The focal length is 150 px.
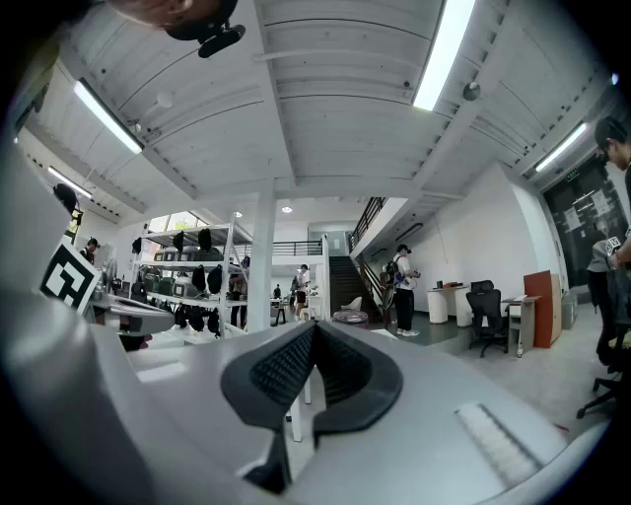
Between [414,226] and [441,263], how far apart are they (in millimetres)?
1109

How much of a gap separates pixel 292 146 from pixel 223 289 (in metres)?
1.842

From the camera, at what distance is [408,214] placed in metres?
3.311

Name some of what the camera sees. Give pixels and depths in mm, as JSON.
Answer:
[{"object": "cooker", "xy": [350, 317], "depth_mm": 976}]

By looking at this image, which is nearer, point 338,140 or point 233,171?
point 338,140

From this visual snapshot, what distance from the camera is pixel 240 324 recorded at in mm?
2878

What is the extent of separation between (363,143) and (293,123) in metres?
0.891

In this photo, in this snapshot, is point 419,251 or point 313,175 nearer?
point 313,175

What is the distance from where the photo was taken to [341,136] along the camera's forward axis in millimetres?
1535

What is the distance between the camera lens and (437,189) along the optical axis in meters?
2.155

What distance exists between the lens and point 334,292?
3616 millimetres

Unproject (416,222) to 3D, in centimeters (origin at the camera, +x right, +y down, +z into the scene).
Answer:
(264.5, -70.9, 359.3)

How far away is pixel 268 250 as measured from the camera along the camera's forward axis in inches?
76.44

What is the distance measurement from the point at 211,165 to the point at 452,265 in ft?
15.966

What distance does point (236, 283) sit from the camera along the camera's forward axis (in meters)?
2.866

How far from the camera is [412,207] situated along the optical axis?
303.0 centimetres

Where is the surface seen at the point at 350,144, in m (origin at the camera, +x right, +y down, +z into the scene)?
(0.396, -1.327, 1.646)
